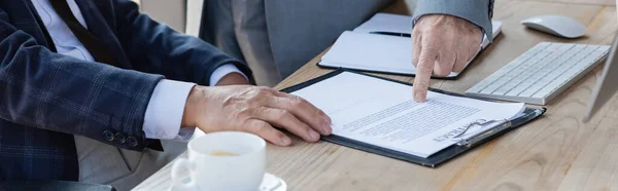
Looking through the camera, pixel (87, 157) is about 2.03 m away.
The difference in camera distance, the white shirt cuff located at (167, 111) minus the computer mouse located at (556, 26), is -0.49 m.
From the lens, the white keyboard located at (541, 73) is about 2.01 m away.
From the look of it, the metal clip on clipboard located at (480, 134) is 1.72 m from the camera.
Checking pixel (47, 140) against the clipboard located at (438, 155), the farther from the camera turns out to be pixel (47, 140).
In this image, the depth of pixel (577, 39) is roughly 2.24 m.
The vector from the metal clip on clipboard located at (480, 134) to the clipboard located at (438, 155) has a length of 0.09 m.
